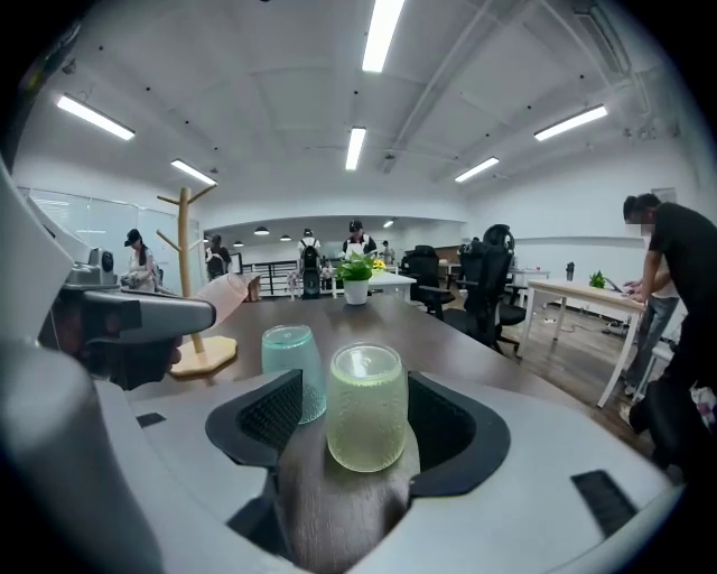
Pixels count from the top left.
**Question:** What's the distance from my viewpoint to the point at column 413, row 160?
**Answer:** 11.4 ft.

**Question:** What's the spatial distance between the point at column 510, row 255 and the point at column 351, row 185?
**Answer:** 13.8 ft.

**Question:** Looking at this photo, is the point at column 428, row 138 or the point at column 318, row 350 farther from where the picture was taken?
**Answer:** The point at column 428, row 138.

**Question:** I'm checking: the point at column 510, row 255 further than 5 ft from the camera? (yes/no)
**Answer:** No.

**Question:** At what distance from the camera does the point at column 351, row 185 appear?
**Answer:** 13.4 ft.

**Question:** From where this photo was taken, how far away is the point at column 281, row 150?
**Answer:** 10.1 ft.

